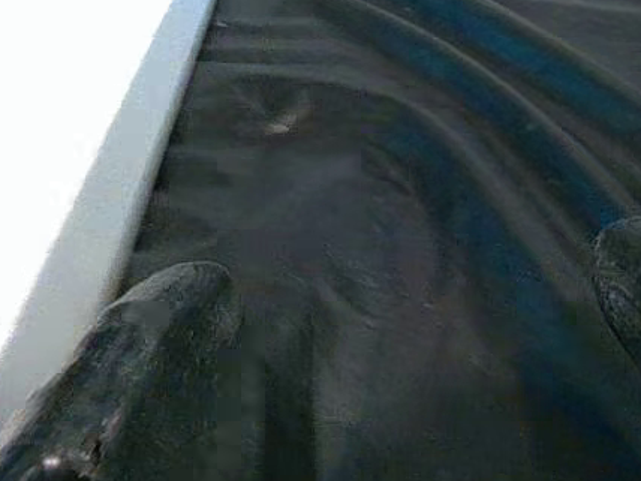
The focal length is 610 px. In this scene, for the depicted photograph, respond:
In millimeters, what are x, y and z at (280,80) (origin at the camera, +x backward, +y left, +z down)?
(-232, 15, -62)

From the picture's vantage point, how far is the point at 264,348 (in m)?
0.138

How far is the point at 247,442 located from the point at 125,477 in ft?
0.195

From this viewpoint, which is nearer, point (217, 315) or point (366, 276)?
point (217, 315)

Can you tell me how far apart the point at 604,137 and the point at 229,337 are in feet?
0.531

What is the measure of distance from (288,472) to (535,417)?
0.168ft

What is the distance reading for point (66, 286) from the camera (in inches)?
5.14

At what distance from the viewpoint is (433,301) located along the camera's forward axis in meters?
0.150

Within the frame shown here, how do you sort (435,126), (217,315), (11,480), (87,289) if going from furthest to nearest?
(435,126) → (87,289) → (217,315) → (11,480)

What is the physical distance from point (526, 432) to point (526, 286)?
0.039 meters

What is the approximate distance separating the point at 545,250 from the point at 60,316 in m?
0.116

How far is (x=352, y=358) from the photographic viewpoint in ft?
0.457

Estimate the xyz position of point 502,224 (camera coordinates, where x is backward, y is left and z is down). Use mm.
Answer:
(-165, -51, -5)

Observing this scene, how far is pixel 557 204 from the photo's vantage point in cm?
17.3

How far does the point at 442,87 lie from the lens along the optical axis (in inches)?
8.82

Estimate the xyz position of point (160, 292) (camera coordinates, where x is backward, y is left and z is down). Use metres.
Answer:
(-0.084, 0.021, 0.007)

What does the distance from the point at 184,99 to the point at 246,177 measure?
5.5 centimetres

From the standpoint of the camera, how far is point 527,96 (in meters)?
0.219

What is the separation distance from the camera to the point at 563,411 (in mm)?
124

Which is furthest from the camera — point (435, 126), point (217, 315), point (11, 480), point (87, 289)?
point (435, 126)

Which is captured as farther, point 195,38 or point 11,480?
point 195,38

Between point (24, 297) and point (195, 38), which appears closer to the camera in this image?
point (24, 297)

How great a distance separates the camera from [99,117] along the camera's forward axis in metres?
0.173
